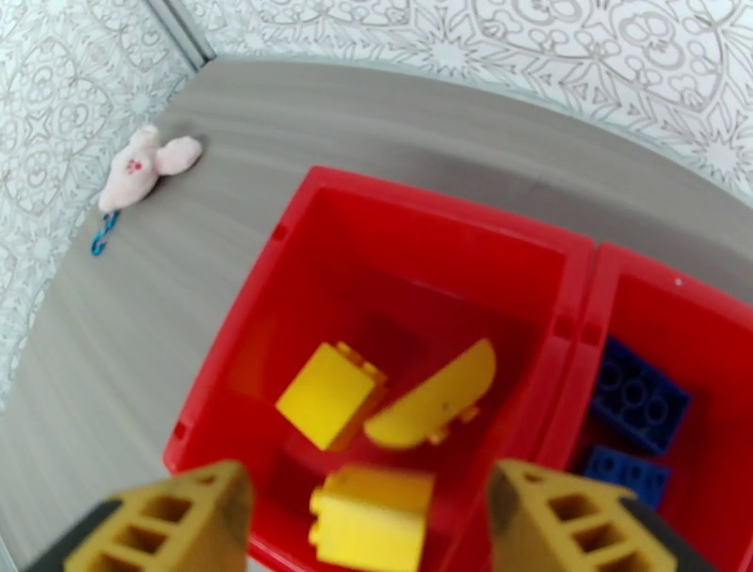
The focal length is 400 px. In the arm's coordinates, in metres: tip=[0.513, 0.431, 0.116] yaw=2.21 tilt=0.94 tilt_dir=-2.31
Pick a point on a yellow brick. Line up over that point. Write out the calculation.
Yellow brick: pixel (377, 523)
Where the gripper would land: (421, 473)
Gap right in the image ~ -0.012 m
Gap up in the image ~ -0.018 m
Image right, in the arm's axes = (cos(yaw), sin(yaw)) = (cos(2.21), sin(2.21)) = (-0.597, 0.803)
Image up, in the arm's axes = (-sin(yaw), cos(yaw)) = (-0.803, -0.597)
Move = gap right * image right + gap up * image up = -0.012 * (-0.597, 0.803) + (-0.018) * (-0.803, -0.597) = (0.022, 0.001) m
New position = tip + move = (0.513, 0.431) + (0.022, 0.001) = (0.535, 0.432) m
Length of the move = sqrt(0.022**2 + 0.001**2) = 0.022 m
Lined up to begin with (within 0.02 m)? 0.022 >= 0.02, so no
